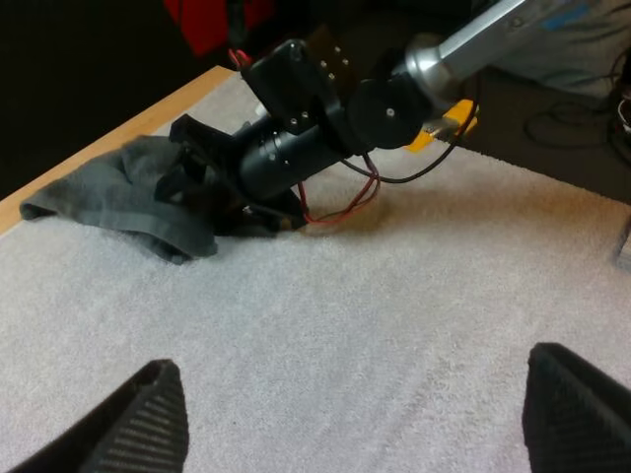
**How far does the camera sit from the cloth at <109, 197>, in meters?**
The camera is 0.576 m from the cloth at <109, 197>.

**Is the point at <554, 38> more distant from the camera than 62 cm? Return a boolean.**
True

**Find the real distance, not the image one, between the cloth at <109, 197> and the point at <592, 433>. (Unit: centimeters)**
55.9 cm or so.

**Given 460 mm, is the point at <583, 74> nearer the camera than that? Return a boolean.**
False

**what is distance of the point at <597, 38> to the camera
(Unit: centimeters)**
108.2 cm or so.

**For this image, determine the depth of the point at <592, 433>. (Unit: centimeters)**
Roughly 7.9 cm.

